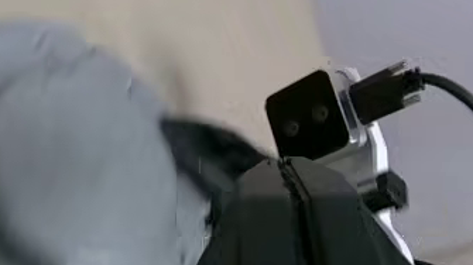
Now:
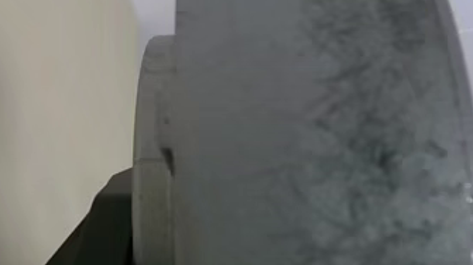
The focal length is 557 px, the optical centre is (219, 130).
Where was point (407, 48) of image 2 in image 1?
moved
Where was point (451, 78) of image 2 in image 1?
moved
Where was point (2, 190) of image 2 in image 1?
[201, 92]
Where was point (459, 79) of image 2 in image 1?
moved
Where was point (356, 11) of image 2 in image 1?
moved
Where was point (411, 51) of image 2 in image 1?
moved
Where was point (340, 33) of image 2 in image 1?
moved
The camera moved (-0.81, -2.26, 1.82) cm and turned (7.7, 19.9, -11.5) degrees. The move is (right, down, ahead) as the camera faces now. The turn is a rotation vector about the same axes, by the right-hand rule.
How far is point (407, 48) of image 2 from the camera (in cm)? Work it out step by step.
Match in image 1: it moved, so can't triangulate
Estimated depth ≈ 6.3 cm
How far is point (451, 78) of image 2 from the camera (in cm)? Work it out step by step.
Match in image 1: it moved, so can't triangulate
Estimated depth ≈ 6.2 cm
